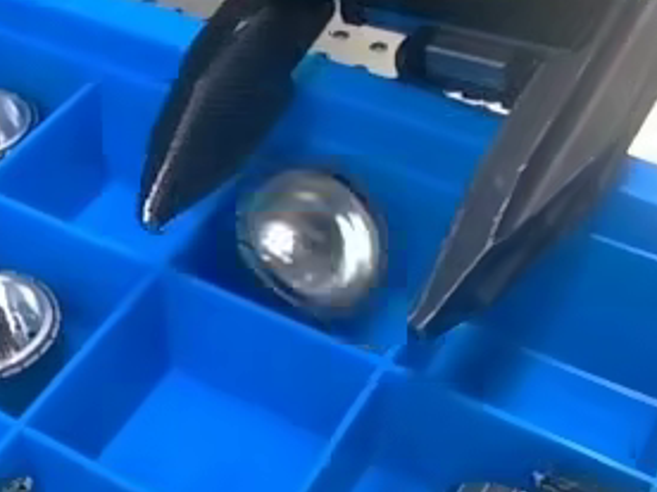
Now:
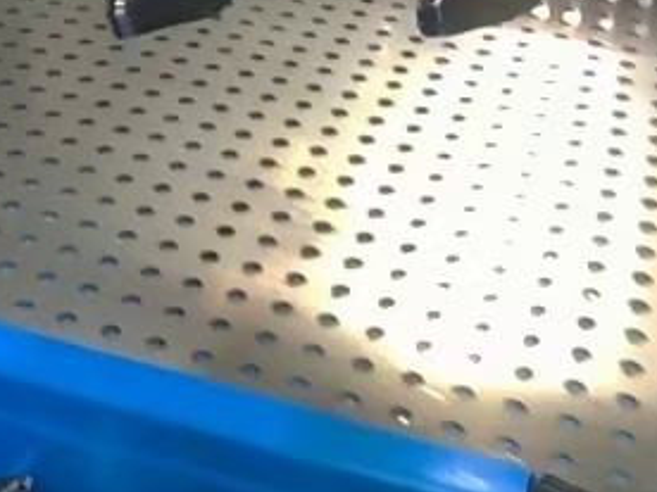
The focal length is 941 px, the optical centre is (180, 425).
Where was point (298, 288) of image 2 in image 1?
hidden
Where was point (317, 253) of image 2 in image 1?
hidden
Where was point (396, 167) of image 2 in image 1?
out of view
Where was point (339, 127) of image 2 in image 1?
out of view
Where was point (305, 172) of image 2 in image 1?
out of view
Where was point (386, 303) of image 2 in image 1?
hidden
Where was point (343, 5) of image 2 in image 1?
out of view
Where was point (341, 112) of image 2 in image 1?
out of view
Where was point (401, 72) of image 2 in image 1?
out of view
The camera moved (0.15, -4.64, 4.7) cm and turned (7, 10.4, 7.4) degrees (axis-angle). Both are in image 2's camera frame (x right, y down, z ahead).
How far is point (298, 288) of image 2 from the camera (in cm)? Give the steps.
Match in image 1: hidden, so can't triangulate
Estimated depth ≈ 30.4 cm
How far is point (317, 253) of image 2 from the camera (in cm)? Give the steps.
Match in image 1: hidden, so can't triangulate
Estimated depth ≈ 31.8 cm
